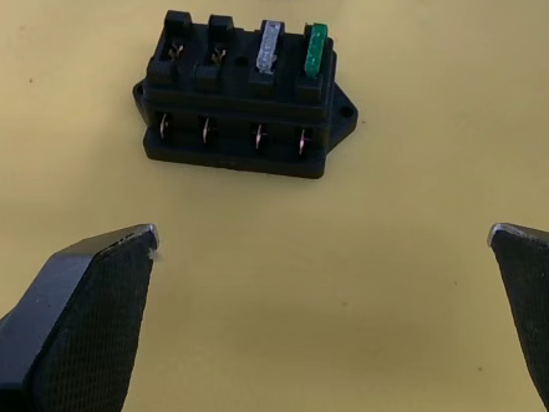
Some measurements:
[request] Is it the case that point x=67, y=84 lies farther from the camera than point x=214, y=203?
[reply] Yes
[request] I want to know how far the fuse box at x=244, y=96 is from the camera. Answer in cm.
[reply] Roughly 15.3 centimetres
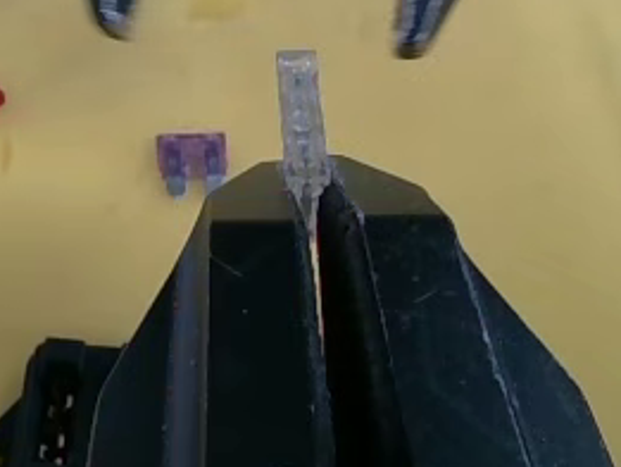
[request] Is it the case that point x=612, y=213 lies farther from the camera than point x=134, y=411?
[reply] Yes
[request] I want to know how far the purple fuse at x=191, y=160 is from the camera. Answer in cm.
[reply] Roughly 24.1 centimetres
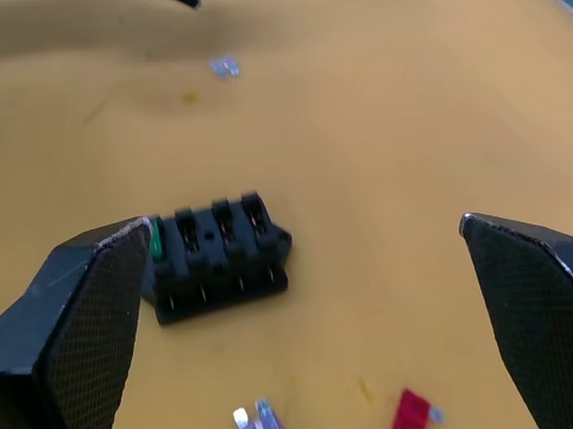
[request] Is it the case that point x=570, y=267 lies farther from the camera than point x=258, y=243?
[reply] No
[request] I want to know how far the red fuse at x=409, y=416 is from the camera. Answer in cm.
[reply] Roughly 19.6 centimetres
